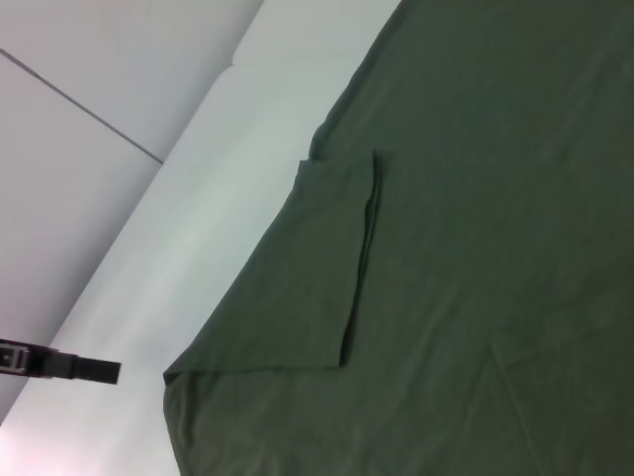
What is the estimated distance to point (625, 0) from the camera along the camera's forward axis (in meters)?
0.423

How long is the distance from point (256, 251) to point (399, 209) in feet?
0.506

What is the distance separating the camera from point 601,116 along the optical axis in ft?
1.275

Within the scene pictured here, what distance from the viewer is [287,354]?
482 mm

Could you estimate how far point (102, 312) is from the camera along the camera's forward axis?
76.7cm

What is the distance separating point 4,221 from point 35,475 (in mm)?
303

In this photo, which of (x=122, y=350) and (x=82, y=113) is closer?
(x=122, y=350)

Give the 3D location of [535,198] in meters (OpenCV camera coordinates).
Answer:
(0.131, -0.024, 0.393)

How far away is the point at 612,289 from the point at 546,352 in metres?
0.046

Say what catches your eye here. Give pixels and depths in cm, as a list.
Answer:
- shirt (500,246): 39.3 cm

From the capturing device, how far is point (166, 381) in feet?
1.882

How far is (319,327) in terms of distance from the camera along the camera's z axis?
0.472 metres

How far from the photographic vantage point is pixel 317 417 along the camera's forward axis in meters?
0.430

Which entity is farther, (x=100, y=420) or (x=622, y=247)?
(x=100, y=420)

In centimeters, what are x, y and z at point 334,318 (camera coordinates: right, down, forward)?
(1.2, 5.7, 46.5)

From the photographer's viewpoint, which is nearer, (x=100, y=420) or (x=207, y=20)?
(x=100, y=420)

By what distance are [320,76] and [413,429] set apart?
415 mm

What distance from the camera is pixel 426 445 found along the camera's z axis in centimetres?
36.1
